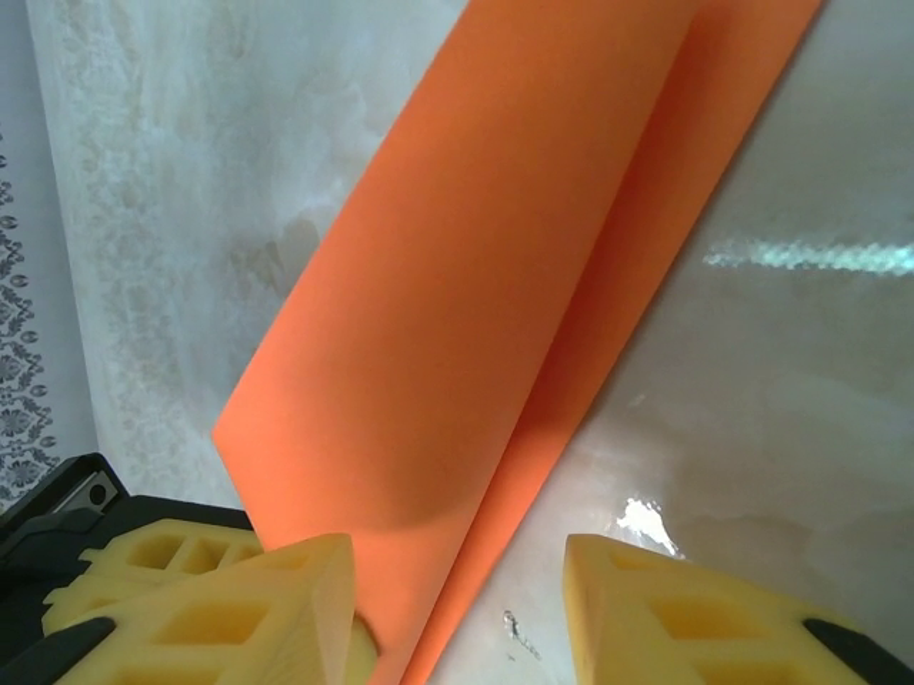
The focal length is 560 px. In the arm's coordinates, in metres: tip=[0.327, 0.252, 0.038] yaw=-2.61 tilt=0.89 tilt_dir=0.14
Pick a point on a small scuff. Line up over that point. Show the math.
Small scuff: at (511, 627)
Spot straight below the gripper: (567, 511)
Error right in the image ≈ -0.016 m
Error up in the image ≈ -0.035 m
Image right, in the arm's axes = (cos(yaw), sin(yaw)) = (cos(-2.61), sin(-2.61)) = (-0.862, -0.507)
Image up, in the arm's axes = (-sin(yaw), cos(yaw)) = (0.507, -0.862)
Move = error right * image right + error up * image up = -0.016 * (-0.862, -0.507) + (-0.035) * (0.507, -0.862) = (-0.004, 0.038) m
New position = tip + move = (0.327, 0.252) + (-0.004, 0.038) = (0.323, 0.290) m
Distance to move = sqrt((-0.004)^2 + 0.038^2) = 0.038 m
Lined up before moving (within 0.02 m)? 0.038 >= 0.02, so no
